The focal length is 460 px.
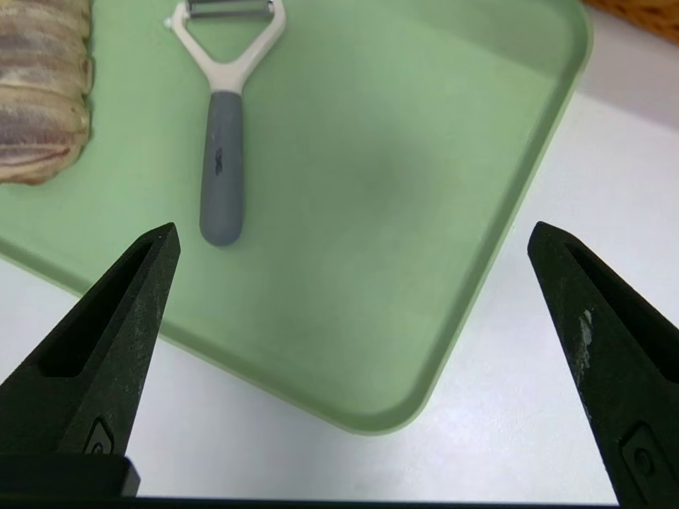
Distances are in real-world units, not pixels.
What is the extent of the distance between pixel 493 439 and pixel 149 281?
0.231 m

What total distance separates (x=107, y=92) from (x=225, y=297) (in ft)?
0.471

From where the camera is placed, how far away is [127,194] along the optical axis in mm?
267

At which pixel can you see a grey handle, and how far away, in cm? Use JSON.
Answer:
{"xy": [225, 121], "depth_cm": 24.8}

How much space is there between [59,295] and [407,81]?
24.3cm

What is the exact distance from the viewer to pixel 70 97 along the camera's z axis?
0.808 ft

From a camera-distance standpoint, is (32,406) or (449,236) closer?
(32,406)

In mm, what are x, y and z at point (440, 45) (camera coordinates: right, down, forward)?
(57, -119, 265)

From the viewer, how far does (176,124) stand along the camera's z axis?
0.267m

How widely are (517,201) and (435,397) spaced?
119 millimetres

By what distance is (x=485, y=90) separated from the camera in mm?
264

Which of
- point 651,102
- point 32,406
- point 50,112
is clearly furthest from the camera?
point 651,102

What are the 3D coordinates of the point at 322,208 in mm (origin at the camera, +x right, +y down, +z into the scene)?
(-10, -27, 265)

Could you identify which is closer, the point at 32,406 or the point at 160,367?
the point at 32,406

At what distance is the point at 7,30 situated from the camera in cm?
22.8

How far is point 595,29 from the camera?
10.56 inches

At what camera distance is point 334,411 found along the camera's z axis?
26.3cm

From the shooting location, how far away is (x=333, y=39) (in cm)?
26.7
